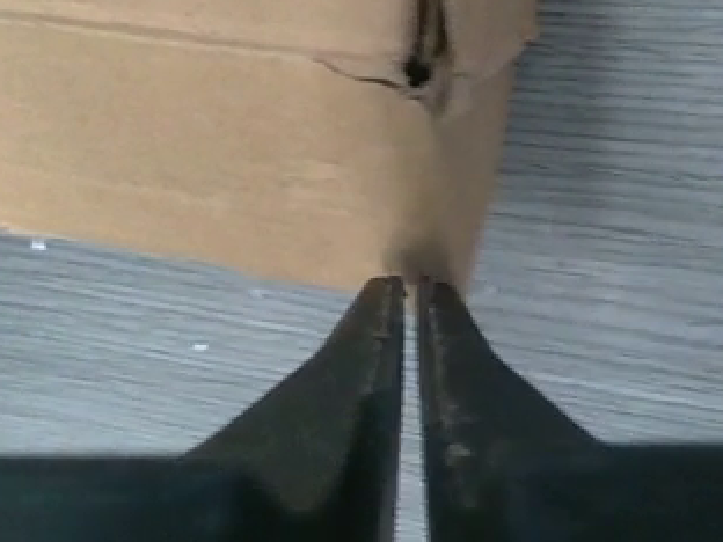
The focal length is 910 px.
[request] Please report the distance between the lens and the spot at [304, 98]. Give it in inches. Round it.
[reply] 5 inches
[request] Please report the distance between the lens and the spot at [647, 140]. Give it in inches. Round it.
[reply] 7 inches
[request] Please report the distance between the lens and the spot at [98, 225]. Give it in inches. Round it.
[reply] 6 inches
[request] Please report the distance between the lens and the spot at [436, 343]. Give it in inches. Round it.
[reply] 4 inches
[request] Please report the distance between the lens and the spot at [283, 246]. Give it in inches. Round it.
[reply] 6 inches
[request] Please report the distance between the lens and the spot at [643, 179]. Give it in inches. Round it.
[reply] 7 inches
